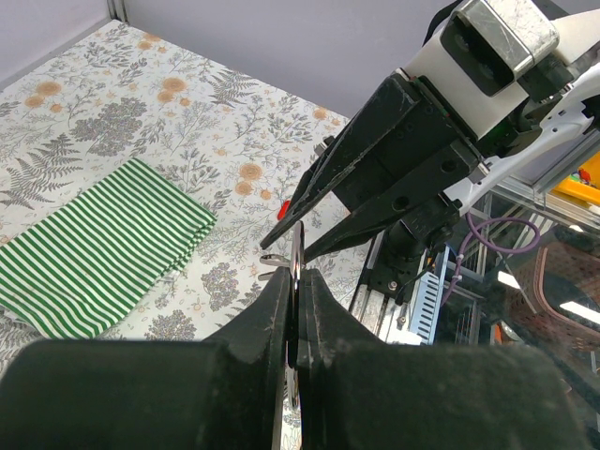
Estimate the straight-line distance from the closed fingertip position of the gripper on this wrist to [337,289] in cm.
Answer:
42.1

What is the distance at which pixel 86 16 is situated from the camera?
2.551ft

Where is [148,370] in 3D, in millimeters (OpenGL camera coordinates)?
(-13, -12, -32)

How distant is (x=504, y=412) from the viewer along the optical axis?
3.0cm

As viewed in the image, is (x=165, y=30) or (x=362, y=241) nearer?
(x=362, y=241)

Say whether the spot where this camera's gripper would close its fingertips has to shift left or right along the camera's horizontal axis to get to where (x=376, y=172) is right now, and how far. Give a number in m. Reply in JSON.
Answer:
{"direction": "right", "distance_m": 0.050}

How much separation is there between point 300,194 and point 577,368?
1.927 ft

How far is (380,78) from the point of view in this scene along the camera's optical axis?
74.8 centimetres

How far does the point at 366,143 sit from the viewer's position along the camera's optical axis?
0.206 meters

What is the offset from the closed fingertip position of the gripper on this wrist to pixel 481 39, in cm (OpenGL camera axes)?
(8.2, 10.2, -0.9)

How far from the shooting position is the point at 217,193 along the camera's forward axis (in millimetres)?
611

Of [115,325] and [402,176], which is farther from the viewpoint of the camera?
[115,325]

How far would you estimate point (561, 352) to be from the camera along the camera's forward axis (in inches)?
22.83

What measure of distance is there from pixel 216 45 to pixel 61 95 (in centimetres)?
33.9

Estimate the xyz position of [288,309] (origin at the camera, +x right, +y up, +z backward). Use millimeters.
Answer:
(-4, -23, -104)

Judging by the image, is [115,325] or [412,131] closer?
[412,131]

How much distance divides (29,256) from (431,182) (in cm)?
52.3

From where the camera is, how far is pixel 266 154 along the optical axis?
2.227 feet

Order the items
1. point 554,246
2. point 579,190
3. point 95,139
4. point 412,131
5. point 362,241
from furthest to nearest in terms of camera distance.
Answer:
point 579,190
point 554,246
point 95,139
point 362,241
point 412,131

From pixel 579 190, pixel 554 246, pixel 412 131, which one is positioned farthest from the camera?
pixel 579 190

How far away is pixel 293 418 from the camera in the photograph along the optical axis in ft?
1.469

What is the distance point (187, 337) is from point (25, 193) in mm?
335

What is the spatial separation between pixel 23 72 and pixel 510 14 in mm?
827

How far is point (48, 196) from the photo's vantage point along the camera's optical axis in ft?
1.788

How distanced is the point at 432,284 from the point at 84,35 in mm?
858

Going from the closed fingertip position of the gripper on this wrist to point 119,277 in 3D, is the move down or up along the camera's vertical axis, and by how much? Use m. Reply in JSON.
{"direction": "down", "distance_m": 0.045}

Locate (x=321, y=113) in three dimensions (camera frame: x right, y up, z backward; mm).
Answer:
(40, 246, -772)
